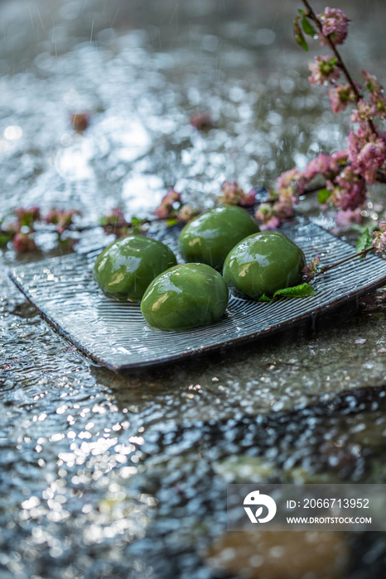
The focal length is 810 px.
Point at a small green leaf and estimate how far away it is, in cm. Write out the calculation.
Pixel: (296, 292)
Edges: (273, 294), (315, 289)
Size in pixels = sqrt((315 - 273)^2 + (294 - 289)^2) = 42 px
Physical size ≈ 2.6 cm
Distance from the camera = focal length * physical size / size in pixels = 810 * 2.6 / 42 = 50.1 cm
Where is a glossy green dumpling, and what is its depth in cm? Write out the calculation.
Pixel: (185, 298)
Edges: (142, 312), (226, 284)
Size in pixels = sqrt((226 - 142)^2 + (312 - 284)^2) = 89 px
Physical size ≈ 5.3 cm
Distance from the camera = focal length * physical size / size in pixels = 810 * 5.3 / 89 = 48.2 cm
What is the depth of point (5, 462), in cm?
42.5
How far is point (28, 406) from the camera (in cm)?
46.0
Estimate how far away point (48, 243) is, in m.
0.681
